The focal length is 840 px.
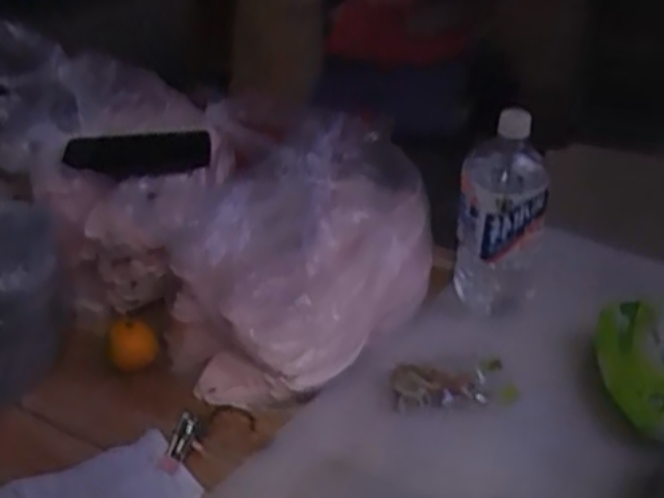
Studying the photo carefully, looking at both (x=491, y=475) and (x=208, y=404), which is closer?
(x=491, y=475)

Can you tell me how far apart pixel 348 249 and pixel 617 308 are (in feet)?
0.865

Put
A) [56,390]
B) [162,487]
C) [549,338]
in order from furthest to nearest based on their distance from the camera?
[549,338]
[56,390]
[162,487]

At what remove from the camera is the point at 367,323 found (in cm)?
72.0

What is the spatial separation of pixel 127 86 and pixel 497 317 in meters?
0.498

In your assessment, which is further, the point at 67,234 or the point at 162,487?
the point at 67,234

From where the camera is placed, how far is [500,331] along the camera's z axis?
866 mm

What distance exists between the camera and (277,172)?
34.46 inches

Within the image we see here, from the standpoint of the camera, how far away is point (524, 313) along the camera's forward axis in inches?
33.56

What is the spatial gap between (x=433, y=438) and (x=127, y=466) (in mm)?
259

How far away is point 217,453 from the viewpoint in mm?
716

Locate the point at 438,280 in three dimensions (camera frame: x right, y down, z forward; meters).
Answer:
(0.120, 0.036, 0.957)

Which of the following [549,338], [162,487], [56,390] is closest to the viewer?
[162,487]

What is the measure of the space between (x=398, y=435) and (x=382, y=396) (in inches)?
1.76

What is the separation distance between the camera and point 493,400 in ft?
2.478

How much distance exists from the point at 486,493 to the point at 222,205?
1.104 ft

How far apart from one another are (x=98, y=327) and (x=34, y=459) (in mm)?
194

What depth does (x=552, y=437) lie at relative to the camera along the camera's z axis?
0.730 meters

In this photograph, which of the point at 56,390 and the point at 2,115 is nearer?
the point at 56,390

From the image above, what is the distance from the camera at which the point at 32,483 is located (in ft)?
2.179

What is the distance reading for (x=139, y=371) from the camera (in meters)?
0.785

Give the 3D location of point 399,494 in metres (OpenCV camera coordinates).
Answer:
(0.055, 0.199, 0.682)

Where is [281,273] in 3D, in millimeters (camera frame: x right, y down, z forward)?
(-44, 22, 733)
